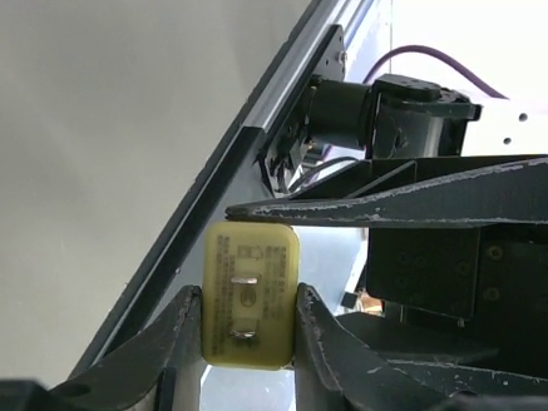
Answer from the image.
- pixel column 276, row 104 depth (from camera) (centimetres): 44
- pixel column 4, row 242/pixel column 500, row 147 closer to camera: pixel column 4, row 242
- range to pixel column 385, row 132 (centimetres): 44
